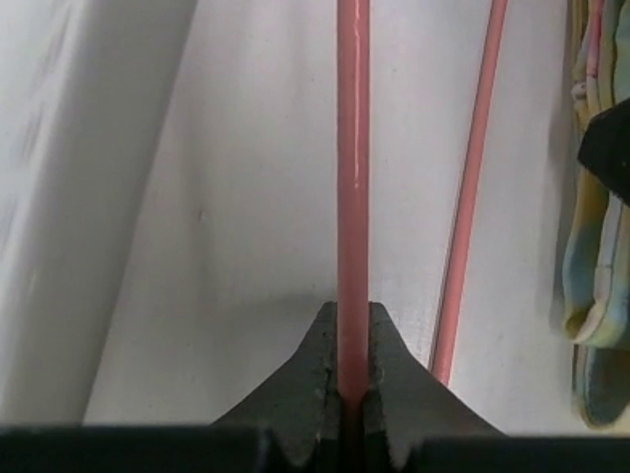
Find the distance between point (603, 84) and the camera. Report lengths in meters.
0.154 meters
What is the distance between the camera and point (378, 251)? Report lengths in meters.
0.149 meters
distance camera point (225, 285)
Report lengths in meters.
0.142 meters
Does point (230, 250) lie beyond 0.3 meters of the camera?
no
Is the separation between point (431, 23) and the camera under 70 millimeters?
no
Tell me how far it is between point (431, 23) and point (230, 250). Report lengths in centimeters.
7.6 centimeters
